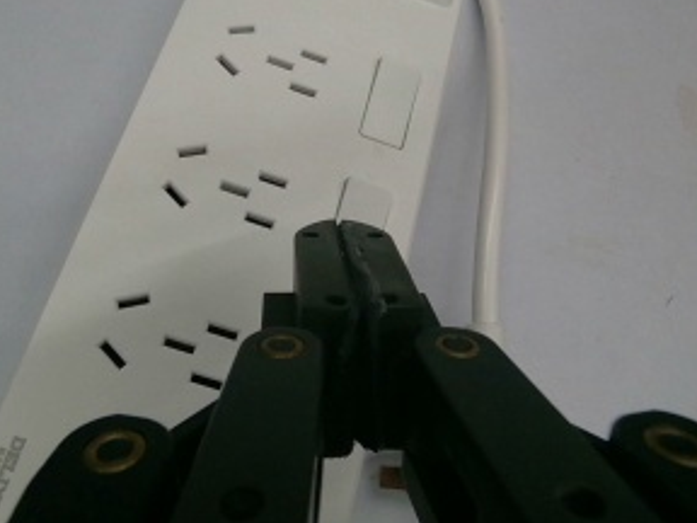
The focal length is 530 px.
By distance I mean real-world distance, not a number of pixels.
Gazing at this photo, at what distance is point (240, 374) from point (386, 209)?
0.299ft

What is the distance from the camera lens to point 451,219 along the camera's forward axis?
0.600 feet

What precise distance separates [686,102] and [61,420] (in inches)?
10.10

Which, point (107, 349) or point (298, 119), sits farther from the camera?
point (298, 119)

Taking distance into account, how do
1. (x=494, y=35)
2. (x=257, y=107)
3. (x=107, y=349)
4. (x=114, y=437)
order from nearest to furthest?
(x=114, y=437)
(x=107, y=349)
(x=257, y=107)
(x=494, y=35)

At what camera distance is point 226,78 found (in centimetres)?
15.0

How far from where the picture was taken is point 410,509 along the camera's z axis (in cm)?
15.1

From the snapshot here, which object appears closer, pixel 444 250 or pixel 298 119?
pixel 298 119

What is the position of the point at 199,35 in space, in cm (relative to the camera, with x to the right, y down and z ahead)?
(-4.4, -6.7, 15.1)

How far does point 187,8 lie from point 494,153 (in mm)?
106

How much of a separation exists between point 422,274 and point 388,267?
0.279 ft

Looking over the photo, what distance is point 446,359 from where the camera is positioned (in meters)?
0.074

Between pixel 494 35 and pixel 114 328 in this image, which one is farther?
pixel 494 35

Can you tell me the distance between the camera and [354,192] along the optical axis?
0.490ft

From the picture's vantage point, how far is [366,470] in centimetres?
15.2

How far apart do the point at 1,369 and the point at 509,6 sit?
0.225 m

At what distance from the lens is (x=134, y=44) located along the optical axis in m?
0.172

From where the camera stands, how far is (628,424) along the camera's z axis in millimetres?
65

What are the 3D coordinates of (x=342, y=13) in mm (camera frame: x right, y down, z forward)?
(-2, -79, 167)

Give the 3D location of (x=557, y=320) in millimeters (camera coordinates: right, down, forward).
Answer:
(70, 20, 184)

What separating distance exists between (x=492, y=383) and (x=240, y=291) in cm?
7.9

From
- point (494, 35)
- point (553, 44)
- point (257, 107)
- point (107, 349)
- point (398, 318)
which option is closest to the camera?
point (398, 318)

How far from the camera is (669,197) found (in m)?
0.212
